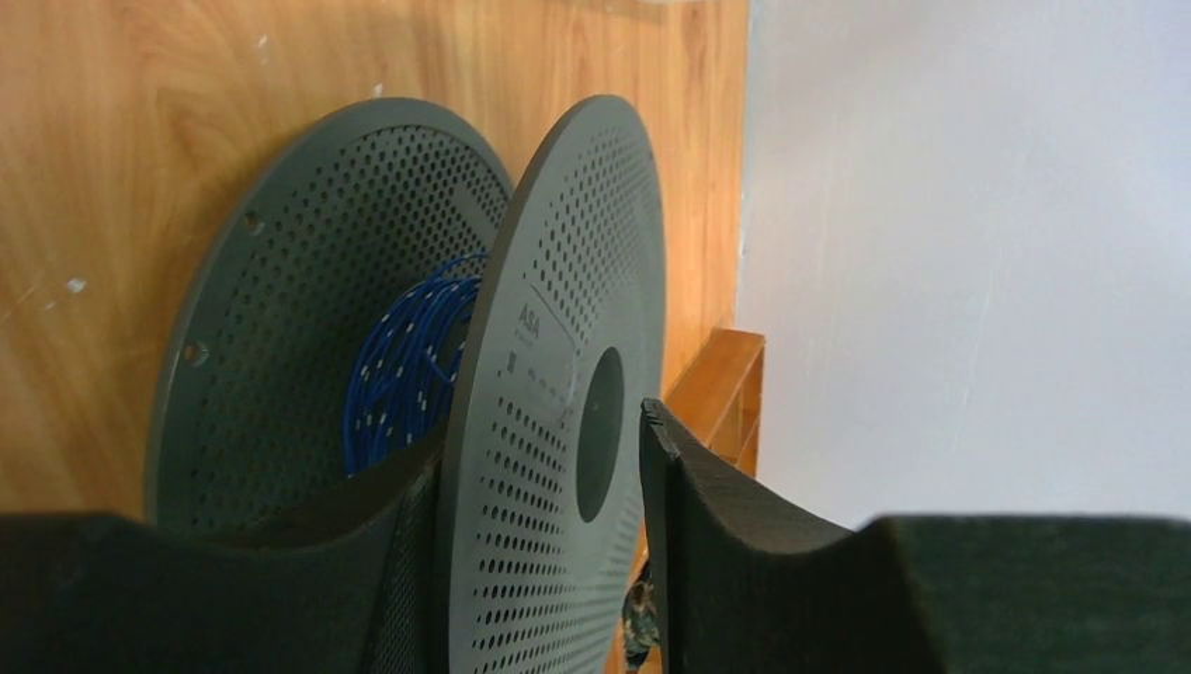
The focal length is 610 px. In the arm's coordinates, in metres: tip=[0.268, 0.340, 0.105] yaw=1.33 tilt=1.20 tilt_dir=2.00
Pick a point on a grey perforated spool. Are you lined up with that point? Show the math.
Grey perforated spool: pixel (378, 202)
Going straight down, the gripper lands at: (561, 411)
Gap right in the image: about 0.023 m, after correcting for the viewing angle (in raw pixels, the point is left of the landing spot)
Gap up in the image: about 0.048 m
Image right, in the arm's axes = (cos(yaw), sin(yaw)) = (cos(1.33), sin(1.33)) = (0.238, 0.971)
Image up, in the arm's axes = (-sin(yaw), cos(yaw)) = (-0.971, 0.238)
Move = gap right * image right + gap up * image up = 0.023 * (0.238, 0.971) + 0.048 * (-0.971, 0.238) = (-0.041, 0.034) m
Goal = tip + move = (0.268, 0.340) + (-0.041, 0.034) = (0.227, 0.374) m
Distance to move = sqrt((-0.041)^2 + 0.034^2) = 0.053 m
Lined up (within 0.02 m)? 0.053 >= 0.02, so no
